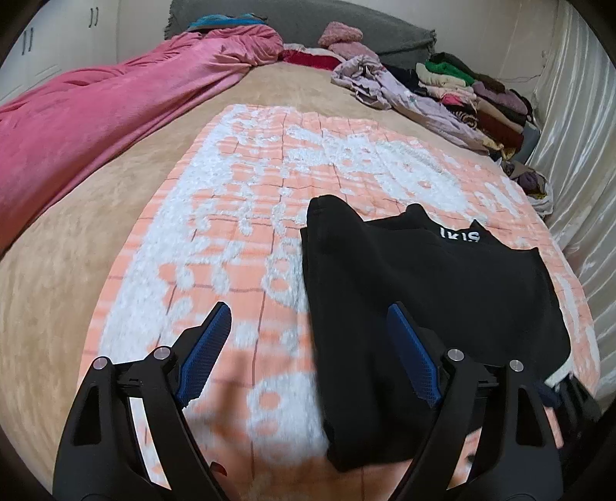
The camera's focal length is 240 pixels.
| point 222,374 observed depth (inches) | 5.6 |
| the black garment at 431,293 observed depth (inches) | 7.4 |
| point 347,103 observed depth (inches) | 25.4 |
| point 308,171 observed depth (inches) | 12.7 |
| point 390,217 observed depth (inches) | 10.1 |
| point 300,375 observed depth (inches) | 6.1 |
